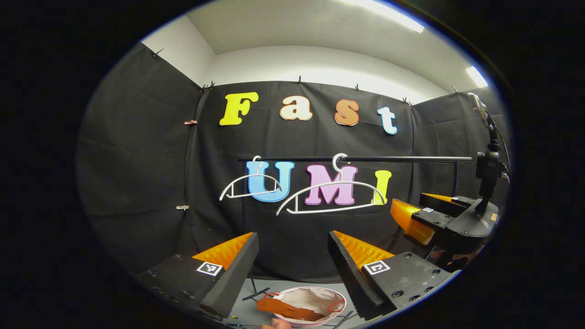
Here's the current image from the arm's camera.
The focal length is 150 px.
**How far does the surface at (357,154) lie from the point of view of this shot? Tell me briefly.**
961 mm from the camera.

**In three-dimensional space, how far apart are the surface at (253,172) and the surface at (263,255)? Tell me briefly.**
Around 722 mm.

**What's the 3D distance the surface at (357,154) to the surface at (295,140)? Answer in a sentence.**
It comes to 454 mm.

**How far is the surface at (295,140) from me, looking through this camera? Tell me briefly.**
999 mm or so.

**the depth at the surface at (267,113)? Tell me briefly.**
Roughly 1006 mm from the viewpoint.

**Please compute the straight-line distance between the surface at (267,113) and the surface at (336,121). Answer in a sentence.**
They're about 519 mm apart.

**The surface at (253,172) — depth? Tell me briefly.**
Roughly 957 mm.

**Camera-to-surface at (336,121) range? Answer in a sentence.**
The depth is 1008 mm.

